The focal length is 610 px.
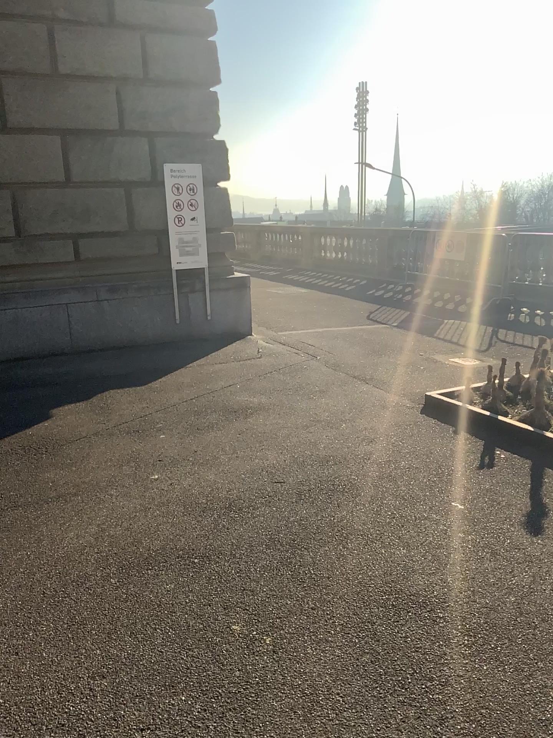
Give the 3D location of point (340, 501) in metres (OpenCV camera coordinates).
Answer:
(0.34, 0.74, 3.24)

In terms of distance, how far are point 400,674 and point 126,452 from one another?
92.9 inches

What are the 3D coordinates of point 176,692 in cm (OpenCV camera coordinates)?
(-32, 105, 195)

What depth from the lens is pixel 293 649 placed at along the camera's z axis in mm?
2135

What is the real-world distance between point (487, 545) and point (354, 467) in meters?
1.05

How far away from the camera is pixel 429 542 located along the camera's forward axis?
9.25 feet

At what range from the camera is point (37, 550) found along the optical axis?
280 centimetres

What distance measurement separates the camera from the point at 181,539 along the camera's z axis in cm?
288

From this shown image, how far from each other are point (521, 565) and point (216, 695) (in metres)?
1.43

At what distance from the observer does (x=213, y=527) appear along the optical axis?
2988 mm

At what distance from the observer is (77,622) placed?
2289mm

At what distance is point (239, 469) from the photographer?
3.66 metres

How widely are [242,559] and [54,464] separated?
5.19ft

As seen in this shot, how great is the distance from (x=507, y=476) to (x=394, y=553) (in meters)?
1.18

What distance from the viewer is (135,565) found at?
2.66 metres

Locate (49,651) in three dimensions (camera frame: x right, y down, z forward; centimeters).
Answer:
(-79, 101, 214)

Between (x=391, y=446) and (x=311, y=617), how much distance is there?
1.91 metres

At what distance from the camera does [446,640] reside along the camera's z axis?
216 centimetres
